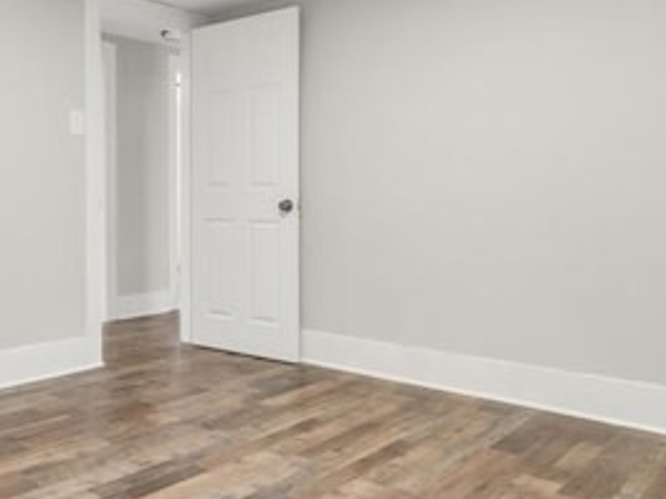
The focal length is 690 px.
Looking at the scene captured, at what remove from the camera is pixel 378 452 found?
9.07 feet

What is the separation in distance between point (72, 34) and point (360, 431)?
2.55 m

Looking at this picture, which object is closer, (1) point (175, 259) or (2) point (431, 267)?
(2) point (431, 267)

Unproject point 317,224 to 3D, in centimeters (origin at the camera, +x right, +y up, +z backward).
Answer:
(-12, 15, -413)

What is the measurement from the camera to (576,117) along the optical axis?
338cm

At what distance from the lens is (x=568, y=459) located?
112 inches

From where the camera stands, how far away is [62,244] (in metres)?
3.60

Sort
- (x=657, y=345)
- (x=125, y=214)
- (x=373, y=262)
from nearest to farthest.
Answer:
(x=657, y=345), (x=373, y=262), (x=125, y=214)

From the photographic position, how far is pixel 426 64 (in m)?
3.74

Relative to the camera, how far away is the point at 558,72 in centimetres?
340

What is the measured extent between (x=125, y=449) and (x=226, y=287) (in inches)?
76.1

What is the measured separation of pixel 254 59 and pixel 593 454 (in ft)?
8.85

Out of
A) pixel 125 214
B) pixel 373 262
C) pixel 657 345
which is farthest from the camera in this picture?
pixel 125 214

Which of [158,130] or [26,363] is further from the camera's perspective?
[158,130]

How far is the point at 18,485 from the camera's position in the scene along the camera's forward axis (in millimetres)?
2155

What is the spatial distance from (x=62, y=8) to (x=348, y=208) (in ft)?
6.43

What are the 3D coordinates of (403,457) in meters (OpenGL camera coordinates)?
(0.22, -0.76, -2.73)

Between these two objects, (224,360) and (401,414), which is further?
(224,360)

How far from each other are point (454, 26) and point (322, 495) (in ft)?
7.86

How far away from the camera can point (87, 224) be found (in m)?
3.74

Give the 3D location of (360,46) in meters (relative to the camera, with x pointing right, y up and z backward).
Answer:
(0.12, 1.13, -3.93)

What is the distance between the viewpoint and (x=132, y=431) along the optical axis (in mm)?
2758

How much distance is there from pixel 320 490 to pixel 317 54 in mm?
2587
